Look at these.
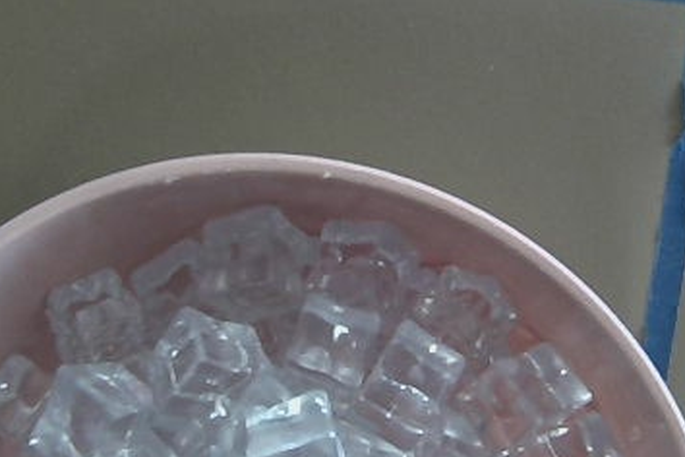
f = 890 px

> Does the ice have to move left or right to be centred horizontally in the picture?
Right
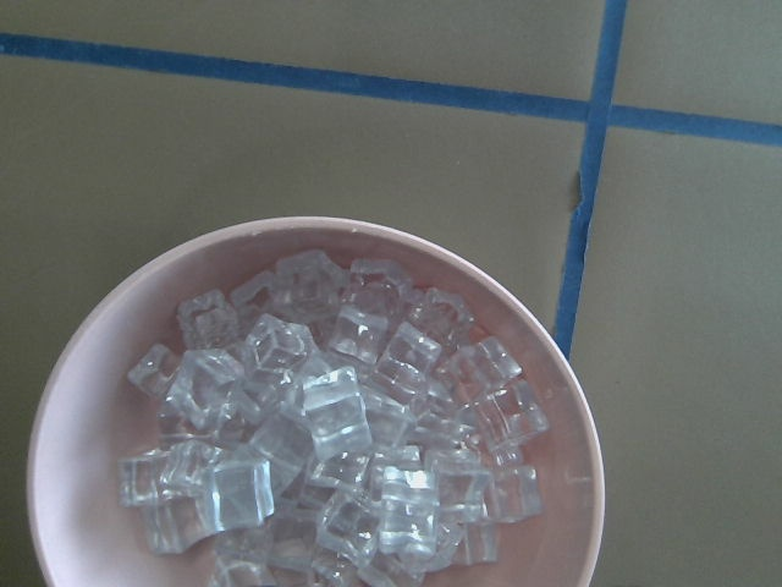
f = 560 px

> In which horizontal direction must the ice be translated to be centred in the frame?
Right
